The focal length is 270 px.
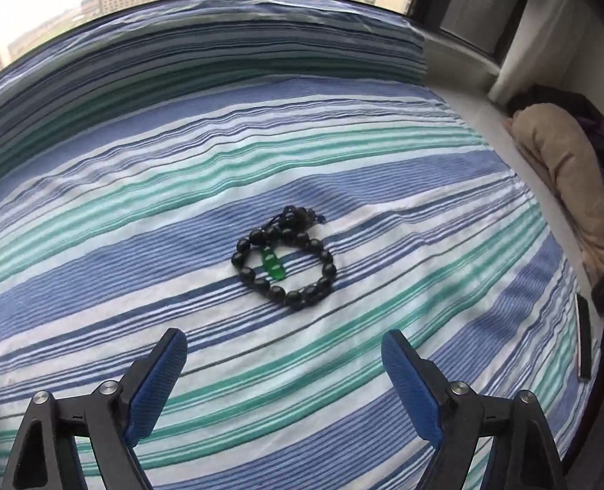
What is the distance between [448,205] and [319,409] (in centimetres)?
26.2

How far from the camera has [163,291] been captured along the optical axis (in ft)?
0.596

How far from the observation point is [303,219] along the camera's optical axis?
0.222m

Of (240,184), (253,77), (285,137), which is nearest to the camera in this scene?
(240,184)

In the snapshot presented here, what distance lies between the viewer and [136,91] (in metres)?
0.276

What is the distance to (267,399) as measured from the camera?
0.522ft

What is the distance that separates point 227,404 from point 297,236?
0.139 metres

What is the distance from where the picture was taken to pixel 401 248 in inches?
9.18

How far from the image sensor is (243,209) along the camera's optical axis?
0.753 feet

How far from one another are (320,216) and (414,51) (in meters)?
0.501

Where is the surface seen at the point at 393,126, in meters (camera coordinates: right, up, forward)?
(0.134, 0.174, 0.349)

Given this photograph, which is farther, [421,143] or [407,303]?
[421,143]

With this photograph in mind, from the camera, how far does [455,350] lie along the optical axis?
19.8cm

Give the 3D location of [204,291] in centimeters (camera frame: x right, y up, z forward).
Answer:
(-7.3, -3.5, 18.8)

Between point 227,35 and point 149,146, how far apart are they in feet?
0.663

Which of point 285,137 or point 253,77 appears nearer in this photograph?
point 285,137

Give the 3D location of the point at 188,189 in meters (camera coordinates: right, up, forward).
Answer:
(-0.105, 0.053, 0.231)

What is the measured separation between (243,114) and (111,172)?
171 mm

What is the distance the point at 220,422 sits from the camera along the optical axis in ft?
0.475

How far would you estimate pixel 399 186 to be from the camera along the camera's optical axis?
0.283 metres

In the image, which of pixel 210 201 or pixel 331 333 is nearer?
pixel 331 333

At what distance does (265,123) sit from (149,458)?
34.9 centimetres

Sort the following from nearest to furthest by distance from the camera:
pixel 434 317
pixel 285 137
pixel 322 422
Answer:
pixel 322 422, pixel 434 317, pixel 285 137
